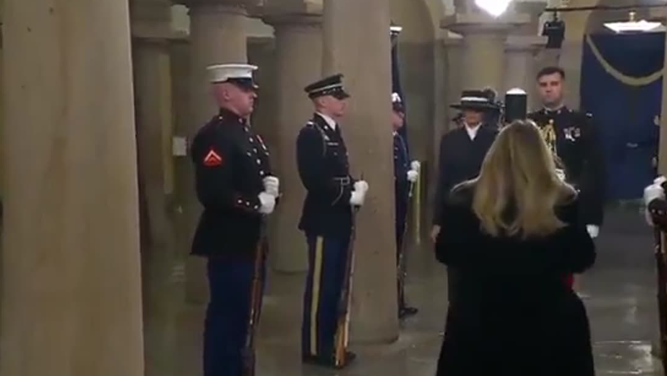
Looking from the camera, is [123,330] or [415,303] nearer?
[123,330]

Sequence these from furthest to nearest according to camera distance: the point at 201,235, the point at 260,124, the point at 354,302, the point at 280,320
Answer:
the point at 260,124
the point at 280,320
the point at 354,302
the point at 201,235

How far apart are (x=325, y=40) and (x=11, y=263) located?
4.24m

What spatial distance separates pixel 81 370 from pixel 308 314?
375 centimetres

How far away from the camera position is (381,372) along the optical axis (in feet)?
21.4

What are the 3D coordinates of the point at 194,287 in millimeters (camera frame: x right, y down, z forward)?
(-1141, 815, 9260)

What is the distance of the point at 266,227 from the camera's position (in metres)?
5.41

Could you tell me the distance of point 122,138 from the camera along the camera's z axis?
302cm

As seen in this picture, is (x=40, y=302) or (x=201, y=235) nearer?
(x=40, y=302)

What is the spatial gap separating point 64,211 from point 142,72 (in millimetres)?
9678

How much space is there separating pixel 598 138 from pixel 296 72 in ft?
13.5

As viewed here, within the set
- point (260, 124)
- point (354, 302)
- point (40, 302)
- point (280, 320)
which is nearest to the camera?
point (40, 302)

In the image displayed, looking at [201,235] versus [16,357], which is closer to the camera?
[16,357]

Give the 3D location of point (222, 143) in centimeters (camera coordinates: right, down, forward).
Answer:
(-52, -20, 523)

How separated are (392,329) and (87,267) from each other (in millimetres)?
4426

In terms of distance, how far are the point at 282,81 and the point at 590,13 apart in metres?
7.35

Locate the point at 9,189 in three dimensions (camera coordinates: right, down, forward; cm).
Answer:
(-84, 0, 292)

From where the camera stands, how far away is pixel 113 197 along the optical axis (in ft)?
9.82

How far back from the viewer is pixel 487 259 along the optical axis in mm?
3517

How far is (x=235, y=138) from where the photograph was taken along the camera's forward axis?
5263mm

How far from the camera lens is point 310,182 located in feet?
21.0

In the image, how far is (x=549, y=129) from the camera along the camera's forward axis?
7079 millimetres

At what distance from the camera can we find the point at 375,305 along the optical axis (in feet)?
23.2
